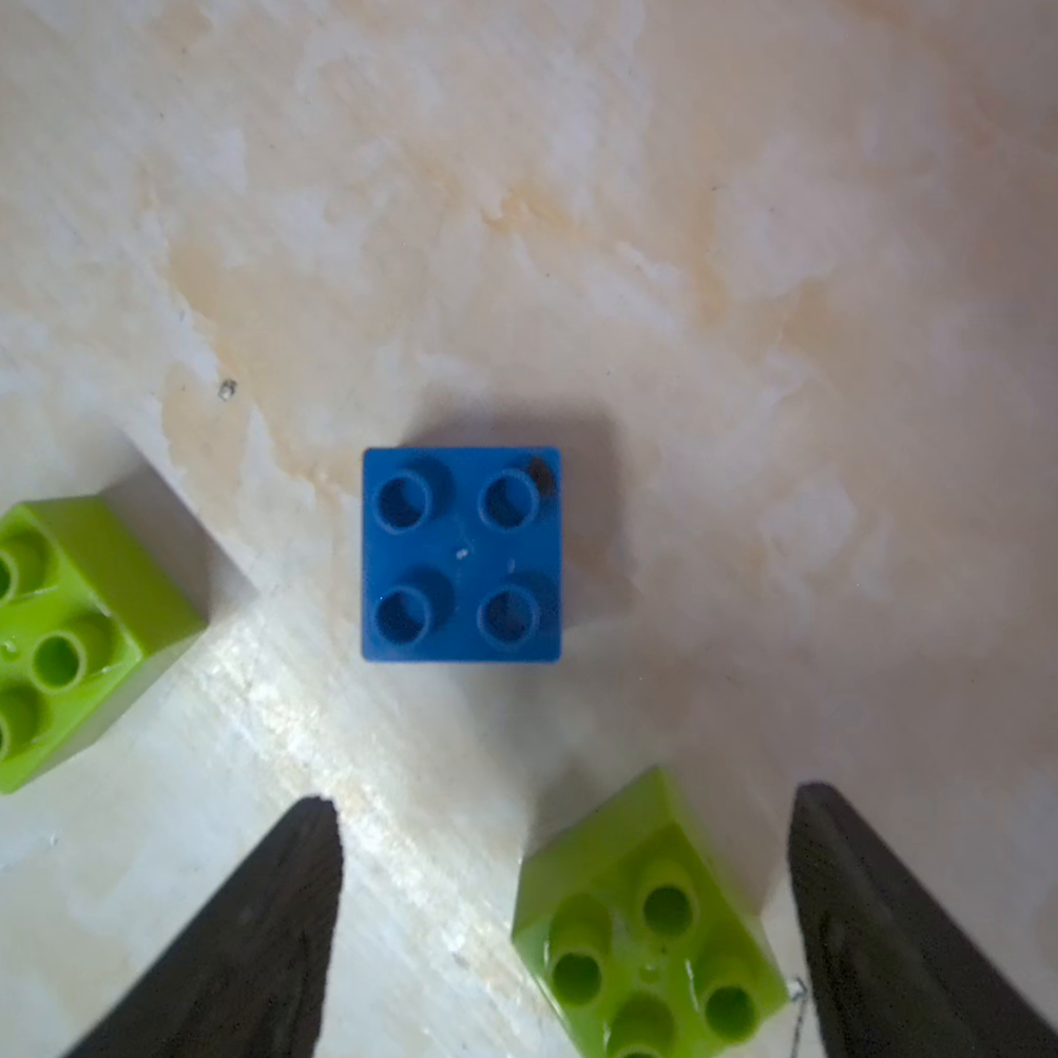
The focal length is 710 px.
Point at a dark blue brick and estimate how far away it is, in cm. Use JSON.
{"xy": [460, 553], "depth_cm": 11.1}
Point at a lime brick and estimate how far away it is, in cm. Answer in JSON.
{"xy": [647, 927], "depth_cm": 10.2}
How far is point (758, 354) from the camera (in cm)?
13.1
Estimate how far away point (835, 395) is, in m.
0.130
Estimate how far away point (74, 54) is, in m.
0.135
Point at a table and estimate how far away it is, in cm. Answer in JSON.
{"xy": [673, 97], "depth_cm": 13.2}
